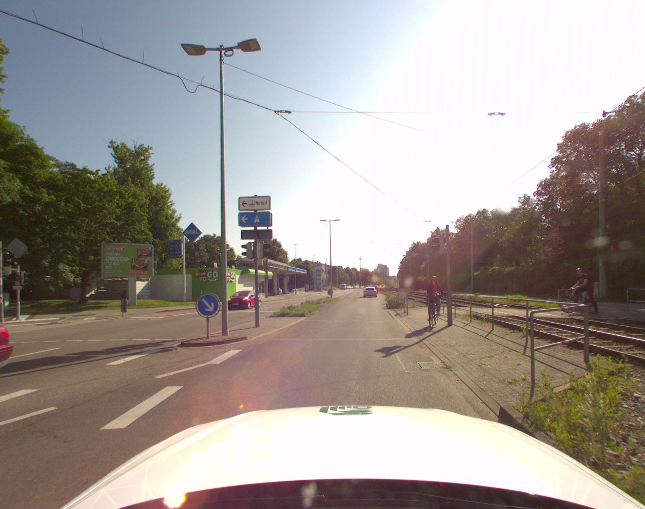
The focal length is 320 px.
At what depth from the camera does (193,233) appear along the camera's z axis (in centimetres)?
3335

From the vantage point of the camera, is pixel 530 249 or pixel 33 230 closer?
pixel 33 230

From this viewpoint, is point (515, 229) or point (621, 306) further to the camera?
point (515, 229)

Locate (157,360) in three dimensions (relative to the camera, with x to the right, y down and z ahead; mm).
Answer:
(-3400, 2196, 6762)

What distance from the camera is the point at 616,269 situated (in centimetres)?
1876

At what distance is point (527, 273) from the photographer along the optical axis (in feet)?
96.3

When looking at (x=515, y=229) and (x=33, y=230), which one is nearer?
(x=33, y=230)

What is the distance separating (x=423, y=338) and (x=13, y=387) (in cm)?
846

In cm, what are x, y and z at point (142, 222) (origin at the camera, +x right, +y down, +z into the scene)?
(-1630, -276, 3088)

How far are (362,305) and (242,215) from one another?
14.1 metres

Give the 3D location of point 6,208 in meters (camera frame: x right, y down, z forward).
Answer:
(-21.03, -2.92, 23.30)

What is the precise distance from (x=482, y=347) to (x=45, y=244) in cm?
3200

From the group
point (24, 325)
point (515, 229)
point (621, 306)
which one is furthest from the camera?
point (515, 229)

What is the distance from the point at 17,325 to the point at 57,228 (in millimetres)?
28150

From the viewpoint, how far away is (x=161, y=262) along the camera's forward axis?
50.9 meters

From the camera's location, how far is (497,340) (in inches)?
301

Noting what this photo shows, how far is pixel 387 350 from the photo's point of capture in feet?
23.7

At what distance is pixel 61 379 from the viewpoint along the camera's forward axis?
547 centimetres

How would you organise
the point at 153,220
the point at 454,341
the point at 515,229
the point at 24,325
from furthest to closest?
the point at 153,220
the point at 515,229
the point at 454,341
the point at 24,325

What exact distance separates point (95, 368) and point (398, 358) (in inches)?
227

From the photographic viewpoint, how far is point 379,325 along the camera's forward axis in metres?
12.1

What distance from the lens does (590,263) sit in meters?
21.0

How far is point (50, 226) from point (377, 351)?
3199 centimetres
